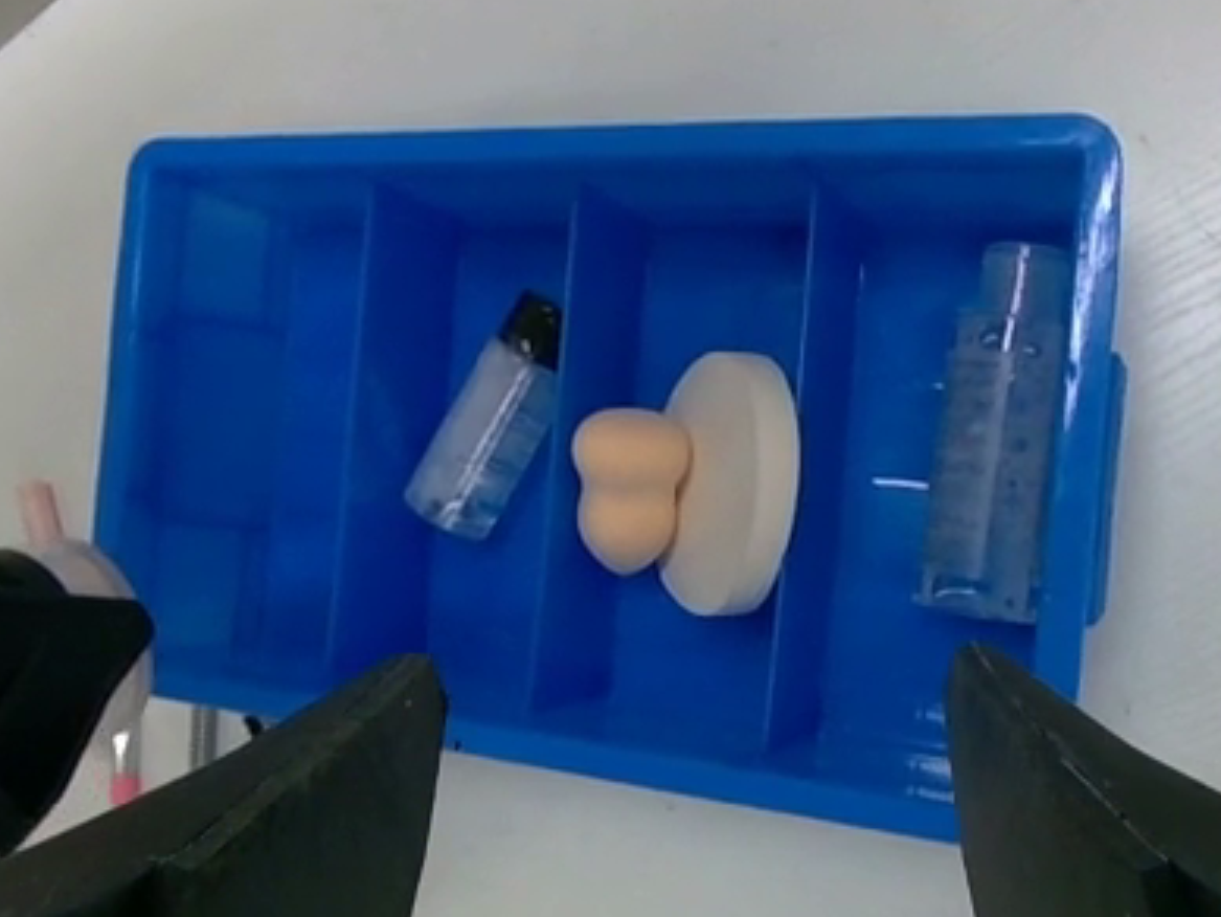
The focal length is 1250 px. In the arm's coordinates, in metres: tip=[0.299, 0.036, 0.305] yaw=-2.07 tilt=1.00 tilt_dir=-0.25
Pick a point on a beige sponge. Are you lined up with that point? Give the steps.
Beige sponge: at (626, 488)
Where the gripper would land if lowered straight down: (1034, 632)
Error right in the image ≈ -0.122 m
Error up in the image ≈ 0.048 m
Image right, in the arm's axes = (cos(yaw), sin(yaw)) = (cos(-2.07), sin(-2.07)) = (-0.479, -0.878)
Image up, in the arm's axes = (-sin(yaw), cos(yaw)) = (0.878, -0.479)
Move = error right * image right + error up * image up = -0.122 * (-0.479, -0.878) + 0.048 * (0.878, -0.479) = (0.101, 0.084) m
New position = tip + move = (0.299, 0.036) + (0.101, 0.084) = (0.400, 0.120) m
Length of the move = sqrt(0.101^2 + 0.084^2) = 0.131 m
Lined up (within 0.02 m)? 0.131 >= 0.02, so no
